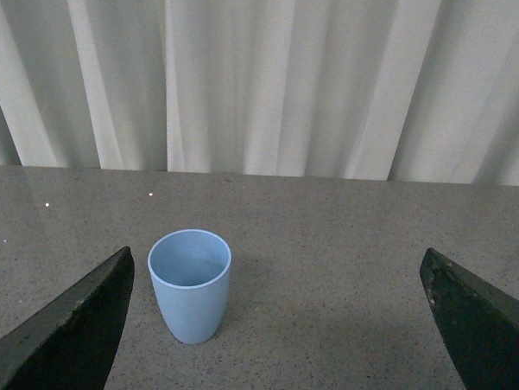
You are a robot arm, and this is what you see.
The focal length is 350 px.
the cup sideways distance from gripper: 2.6 inches to the left.
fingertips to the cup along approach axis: 8.5 inches.
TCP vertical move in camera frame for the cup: Down.
